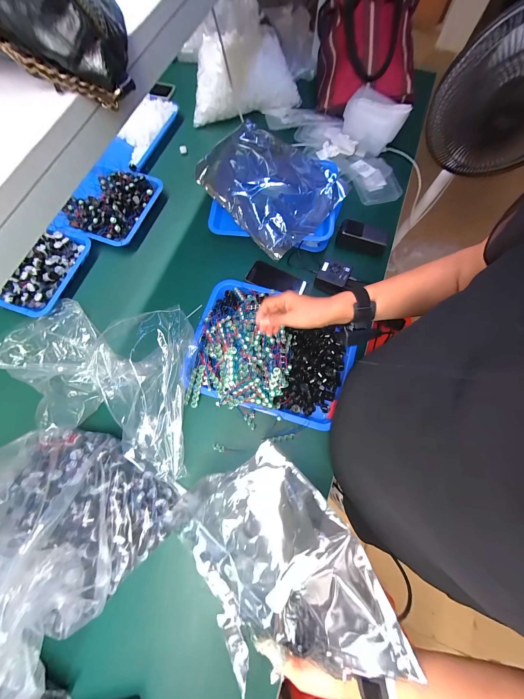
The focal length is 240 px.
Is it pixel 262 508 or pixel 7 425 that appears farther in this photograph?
pixel 7 425

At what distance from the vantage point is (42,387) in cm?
50.3

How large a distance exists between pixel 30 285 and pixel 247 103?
804mm

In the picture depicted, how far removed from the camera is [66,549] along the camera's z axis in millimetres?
412

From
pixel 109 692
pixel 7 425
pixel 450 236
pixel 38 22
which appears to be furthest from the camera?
pixel 450 236

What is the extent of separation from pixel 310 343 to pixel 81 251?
0.676 metres

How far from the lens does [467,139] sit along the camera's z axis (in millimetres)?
549

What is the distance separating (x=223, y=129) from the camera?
2.589 feet

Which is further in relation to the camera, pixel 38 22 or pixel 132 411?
pixel 132 411

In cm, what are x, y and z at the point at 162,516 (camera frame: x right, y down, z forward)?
(-19.6, 32.9, 47.2)

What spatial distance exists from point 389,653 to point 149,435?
1.577 ft

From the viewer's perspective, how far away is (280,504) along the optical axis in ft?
1.129

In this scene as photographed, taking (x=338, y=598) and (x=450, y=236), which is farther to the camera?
(x=450, y=236)

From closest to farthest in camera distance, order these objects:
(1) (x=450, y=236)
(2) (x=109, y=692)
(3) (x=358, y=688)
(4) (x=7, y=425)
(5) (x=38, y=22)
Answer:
(5) (x=38, y=22) < (3) (x=358, y=688) < (2) (x=109, y=692) < (4) (x=7, y=425) < (1) (x=450, y=236)

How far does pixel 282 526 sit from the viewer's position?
1.099 ft

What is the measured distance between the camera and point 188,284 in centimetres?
72.3

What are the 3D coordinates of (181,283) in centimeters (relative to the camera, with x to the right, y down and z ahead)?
(-23.9, -19.7, 71.2)

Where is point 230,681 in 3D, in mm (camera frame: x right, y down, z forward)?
(-63, 668, 483)

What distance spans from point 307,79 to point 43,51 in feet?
2.909

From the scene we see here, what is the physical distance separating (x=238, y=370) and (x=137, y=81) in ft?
1.739

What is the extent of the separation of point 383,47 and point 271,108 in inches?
15.91

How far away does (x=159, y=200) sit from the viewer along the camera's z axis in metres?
0.740

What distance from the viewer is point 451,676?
0.256 m
